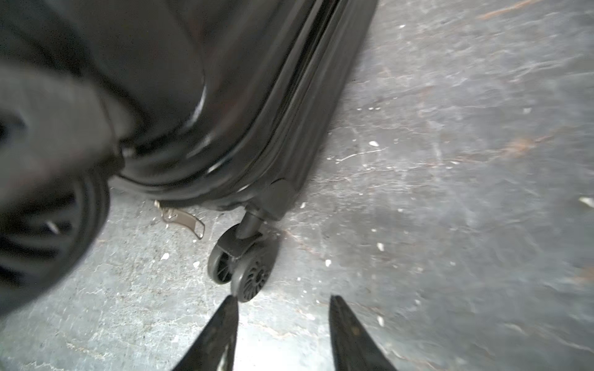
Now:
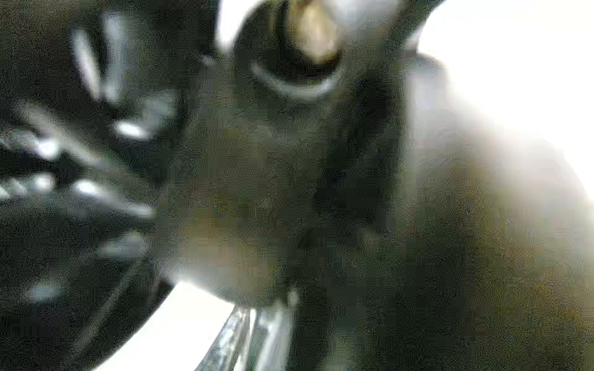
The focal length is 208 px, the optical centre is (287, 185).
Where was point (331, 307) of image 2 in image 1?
moved
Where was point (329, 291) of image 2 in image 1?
moved
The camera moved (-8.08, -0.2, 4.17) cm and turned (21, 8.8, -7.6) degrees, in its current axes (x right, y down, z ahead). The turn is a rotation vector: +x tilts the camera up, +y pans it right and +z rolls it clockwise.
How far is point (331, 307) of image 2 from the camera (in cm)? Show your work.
Same point in image 1: it moved, so can't triangulate
Depth ≈ 4.9 cm
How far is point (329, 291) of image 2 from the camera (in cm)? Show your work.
Same point in image 1: it moved, so can't triangulate
Depth ≈ 5.0 cm
